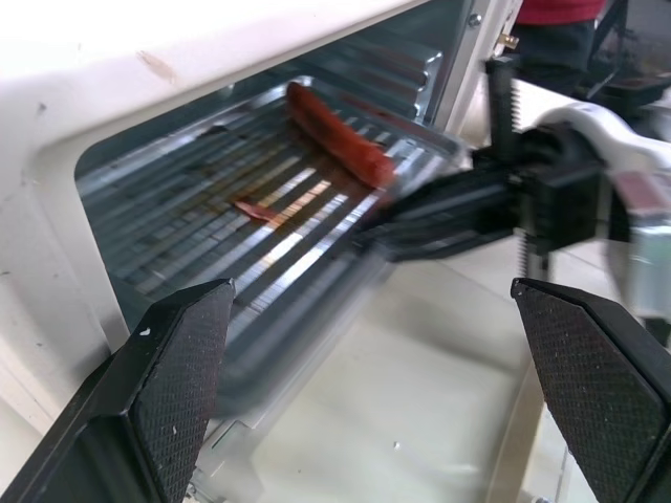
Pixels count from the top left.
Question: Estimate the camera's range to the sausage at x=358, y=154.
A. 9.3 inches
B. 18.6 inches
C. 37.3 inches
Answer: A

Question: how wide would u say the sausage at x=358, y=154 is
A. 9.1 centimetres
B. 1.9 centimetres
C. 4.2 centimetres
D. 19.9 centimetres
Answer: B

